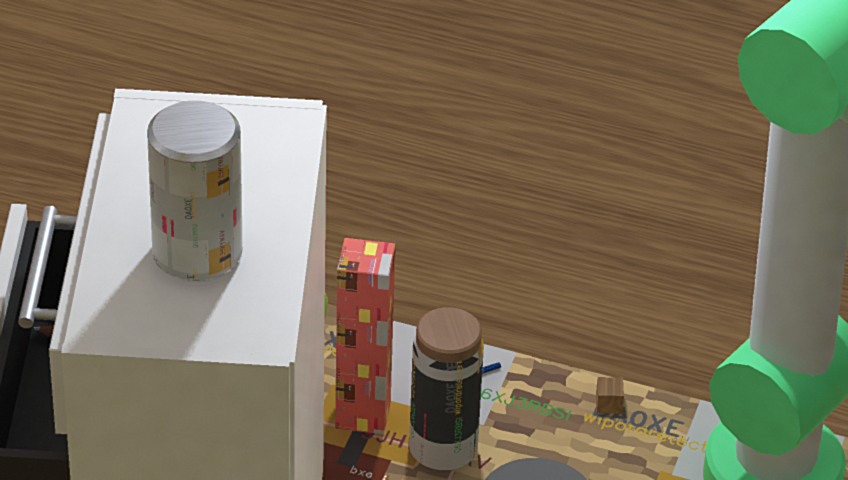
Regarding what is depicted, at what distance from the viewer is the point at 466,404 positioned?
8.437 ft

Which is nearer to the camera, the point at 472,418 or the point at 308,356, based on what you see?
the point at 308,356

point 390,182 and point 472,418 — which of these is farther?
point 390,182

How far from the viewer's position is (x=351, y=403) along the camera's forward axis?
8.646 feet

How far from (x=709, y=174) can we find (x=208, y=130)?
1786 millimetres

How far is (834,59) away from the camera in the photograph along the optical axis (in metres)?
2.256

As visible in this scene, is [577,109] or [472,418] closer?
[472,418]

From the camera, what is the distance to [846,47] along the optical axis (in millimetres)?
2265

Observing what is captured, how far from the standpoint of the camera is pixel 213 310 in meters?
2.175

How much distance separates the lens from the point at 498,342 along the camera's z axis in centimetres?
361.0

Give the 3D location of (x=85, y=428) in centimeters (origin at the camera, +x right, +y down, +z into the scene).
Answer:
(-24.4, 13.6, 219.0)

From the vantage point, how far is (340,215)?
3768 mm

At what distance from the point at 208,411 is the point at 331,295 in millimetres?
1492

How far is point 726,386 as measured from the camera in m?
2.522

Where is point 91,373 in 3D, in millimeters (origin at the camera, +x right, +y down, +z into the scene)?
(-236, 95, 2151)

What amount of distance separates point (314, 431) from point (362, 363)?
0.161 metres

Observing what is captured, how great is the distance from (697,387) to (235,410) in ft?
4.820
